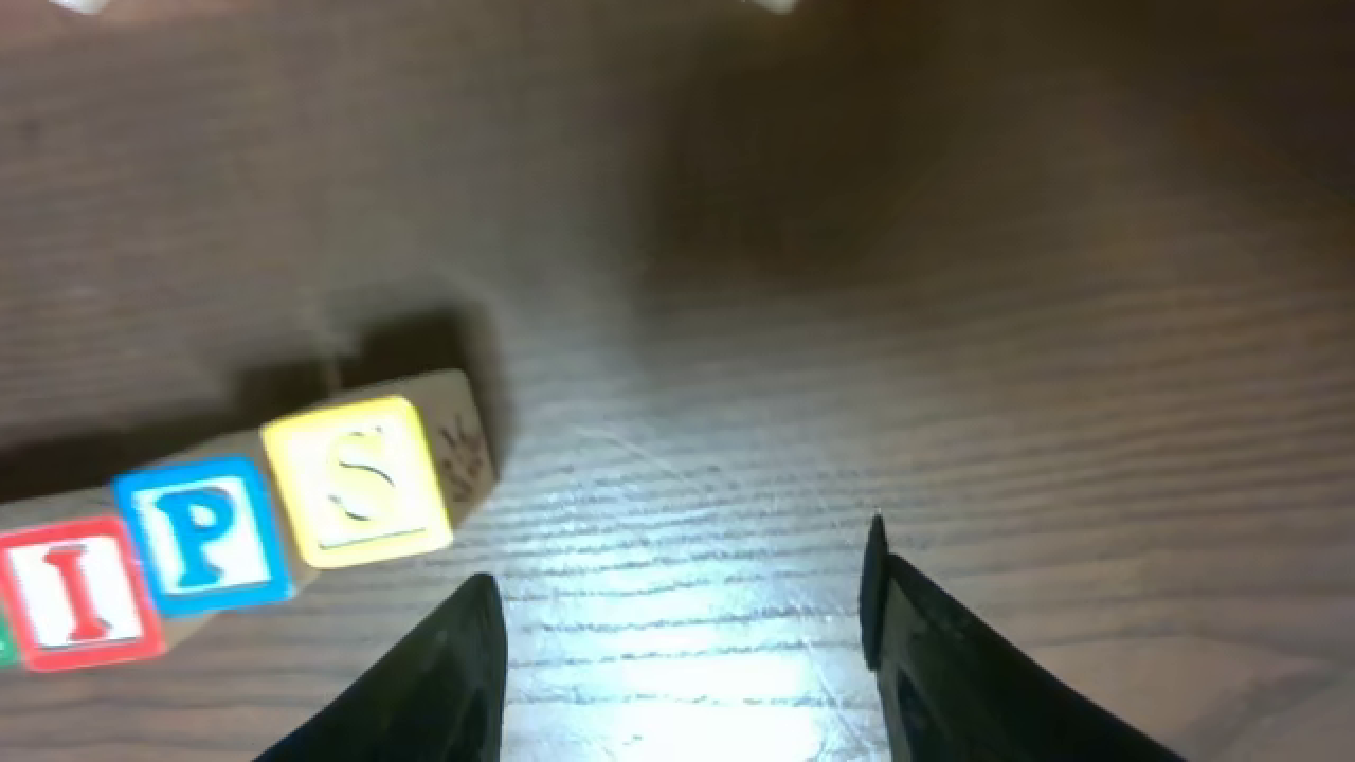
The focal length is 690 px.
**Question:** how wide the yellow-faced cube @ (350, 458) is?
**Answer:** I'd say 1.2 inches.

**Question:** Now find how far the pale-sided cube @ (73, 585) is from the yellow-faced cube @ (350, 458).
**Answer:** Close to 2.6 inches.

